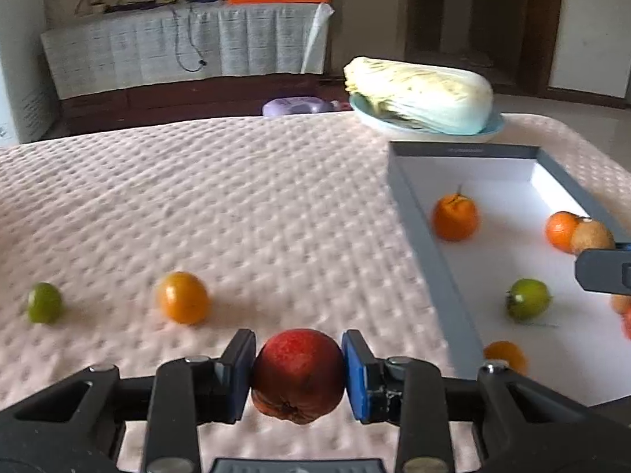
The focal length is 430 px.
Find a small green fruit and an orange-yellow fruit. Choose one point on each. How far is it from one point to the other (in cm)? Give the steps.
Small green fruit: pixel (530, 297), depth: about 25.5 cm
Orange-yellow fruit: pixel (182, 292), depth: about 26.5 cm
Gap in the image plane: about 22.6 cm
Depth gap = 26.5 - 25.5 = 1.0 cm
Distance = sqrt(gap in the image plane^2 + depth gap^2) = sqrt(22.6^2 + 1.0^2) = 22.6 cm
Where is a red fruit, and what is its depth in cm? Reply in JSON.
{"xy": [298, 373], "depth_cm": 13.0}
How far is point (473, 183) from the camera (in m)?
0.420
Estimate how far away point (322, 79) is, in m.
2.052
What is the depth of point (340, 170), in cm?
45.1
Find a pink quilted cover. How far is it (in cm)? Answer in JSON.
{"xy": [282, 211], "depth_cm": 38.6}
